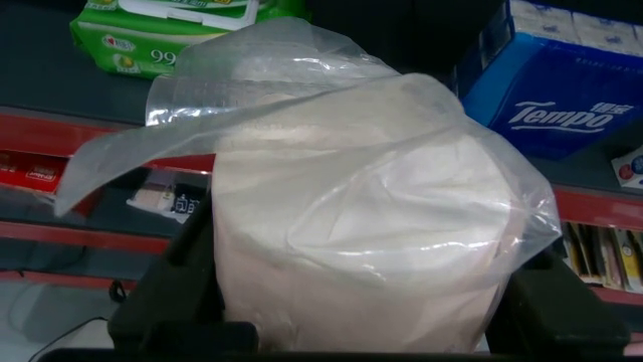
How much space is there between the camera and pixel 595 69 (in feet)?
0.856

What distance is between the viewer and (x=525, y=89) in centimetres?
28.2

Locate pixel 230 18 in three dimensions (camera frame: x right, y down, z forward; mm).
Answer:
(-81, -149, 309)

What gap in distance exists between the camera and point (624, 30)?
267mm

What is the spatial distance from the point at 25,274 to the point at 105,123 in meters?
0.976

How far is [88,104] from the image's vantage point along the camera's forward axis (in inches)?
12.94

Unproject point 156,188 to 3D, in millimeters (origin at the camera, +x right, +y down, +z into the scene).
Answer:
(-339, 21, 697)

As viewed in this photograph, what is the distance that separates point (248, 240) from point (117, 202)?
75.3cm

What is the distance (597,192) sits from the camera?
0.373 metres

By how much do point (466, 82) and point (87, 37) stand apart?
34.9 cm

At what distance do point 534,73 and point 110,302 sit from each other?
124.5 centimetres

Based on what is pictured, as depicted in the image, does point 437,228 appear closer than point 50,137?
Yes

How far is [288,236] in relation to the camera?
7.4 cm

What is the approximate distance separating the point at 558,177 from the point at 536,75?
0.164m

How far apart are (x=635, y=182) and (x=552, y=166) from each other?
9.1cm

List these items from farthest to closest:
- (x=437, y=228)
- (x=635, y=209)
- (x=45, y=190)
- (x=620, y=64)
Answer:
(x=45, y=190) → (x=635, y=209) → (x=620, y=64) → (x=437, y=228)

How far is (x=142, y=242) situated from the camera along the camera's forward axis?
0.710 metres

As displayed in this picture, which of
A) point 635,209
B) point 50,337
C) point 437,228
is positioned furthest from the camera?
point 50,337

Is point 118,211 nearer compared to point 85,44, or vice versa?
point 85,44

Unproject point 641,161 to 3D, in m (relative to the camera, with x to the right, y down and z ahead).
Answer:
(0.359, -0.019, 0.363)

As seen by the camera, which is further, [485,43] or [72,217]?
[72,217]

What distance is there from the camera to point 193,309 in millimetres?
73

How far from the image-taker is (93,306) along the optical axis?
104.9 cm
